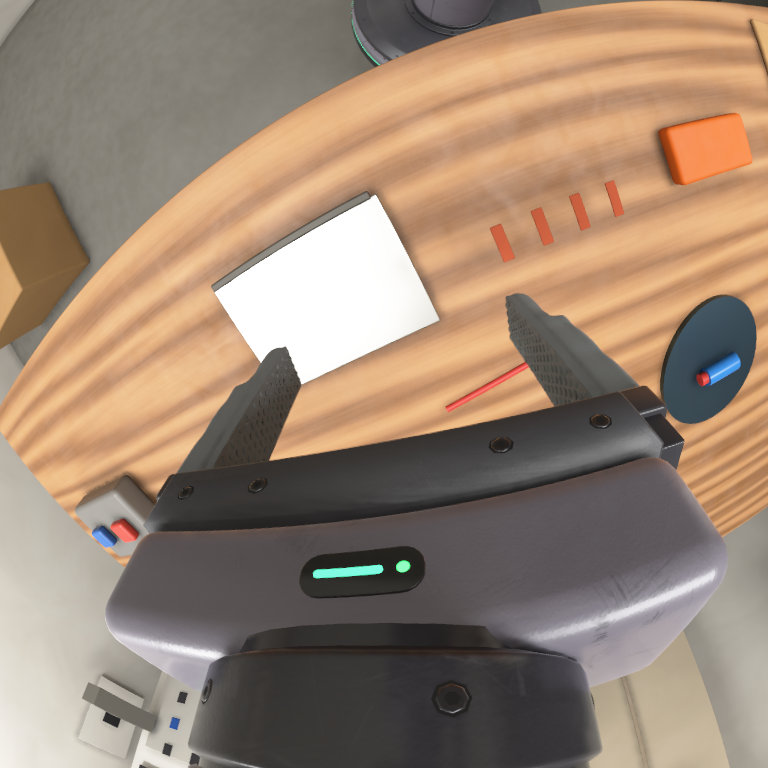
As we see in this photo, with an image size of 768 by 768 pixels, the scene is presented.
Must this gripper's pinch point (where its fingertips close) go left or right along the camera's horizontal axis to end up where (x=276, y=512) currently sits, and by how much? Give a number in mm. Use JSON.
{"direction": "left", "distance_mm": 27}

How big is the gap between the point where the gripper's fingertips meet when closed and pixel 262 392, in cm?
7.2

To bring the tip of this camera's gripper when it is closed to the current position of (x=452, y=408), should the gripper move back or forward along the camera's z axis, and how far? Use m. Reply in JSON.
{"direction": "forward", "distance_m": 0.202}

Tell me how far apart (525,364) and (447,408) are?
0.093 metres

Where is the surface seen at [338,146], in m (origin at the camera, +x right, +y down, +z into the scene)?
(-0.039, -0.202, 0.274)

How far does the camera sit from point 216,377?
38.6 cm

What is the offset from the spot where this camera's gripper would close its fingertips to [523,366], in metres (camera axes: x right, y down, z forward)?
(0.133, 0.003, 0.176)

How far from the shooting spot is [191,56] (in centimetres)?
71.2

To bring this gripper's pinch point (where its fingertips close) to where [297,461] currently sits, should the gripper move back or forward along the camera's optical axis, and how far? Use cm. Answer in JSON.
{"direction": "back", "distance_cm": 10.5}

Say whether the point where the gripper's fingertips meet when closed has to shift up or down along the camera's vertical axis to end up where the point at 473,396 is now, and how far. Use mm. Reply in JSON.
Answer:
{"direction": "down", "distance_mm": 34}

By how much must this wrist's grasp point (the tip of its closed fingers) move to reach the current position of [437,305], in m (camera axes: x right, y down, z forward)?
(0.043, -0.052, 0.156)

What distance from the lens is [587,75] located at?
0.729 feet

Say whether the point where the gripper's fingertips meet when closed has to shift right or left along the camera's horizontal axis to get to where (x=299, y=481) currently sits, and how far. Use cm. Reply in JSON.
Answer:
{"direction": "left", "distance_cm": 2.4}

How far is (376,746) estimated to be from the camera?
0.074ft

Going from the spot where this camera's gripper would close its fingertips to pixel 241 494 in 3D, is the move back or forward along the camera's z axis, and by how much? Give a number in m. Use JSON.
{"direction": "back", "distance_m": 0.111}

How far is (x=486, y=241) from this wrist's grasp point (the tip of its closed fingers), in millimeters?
184

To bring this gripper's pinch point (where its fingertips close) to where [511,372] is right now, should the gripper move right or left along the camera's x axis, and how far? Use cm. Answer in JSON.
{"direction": "right", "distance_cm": 12.2}

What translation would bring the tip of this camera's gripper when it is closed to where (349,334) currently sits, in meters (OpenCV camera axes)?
(-0.040, -0.025, 0.165)
